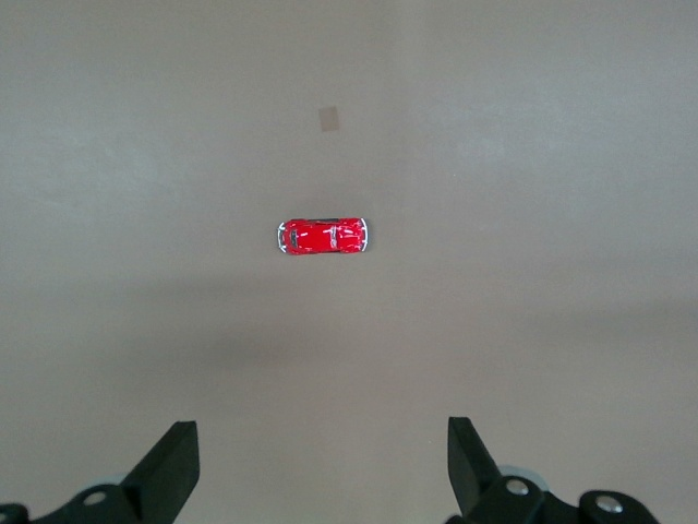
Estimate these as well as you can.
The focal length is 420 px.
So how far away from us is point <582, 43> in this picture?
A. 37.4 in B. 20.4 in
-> B. 20.4 in
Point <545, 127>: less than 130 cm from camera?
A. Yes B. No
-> A. Yes
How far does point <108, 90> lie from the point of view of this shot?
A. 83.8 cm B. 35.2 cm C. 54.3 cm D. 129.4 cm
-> C. 54.3 cm
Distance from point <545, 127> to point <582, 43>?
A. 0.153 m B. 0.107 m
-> B. 0.107 m
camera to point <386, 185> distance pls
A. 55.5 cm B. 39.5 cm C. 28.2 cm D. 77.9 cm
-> A. 55.5 cm
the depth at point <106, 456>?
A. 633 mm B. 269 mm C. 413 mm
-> A. 633 mm
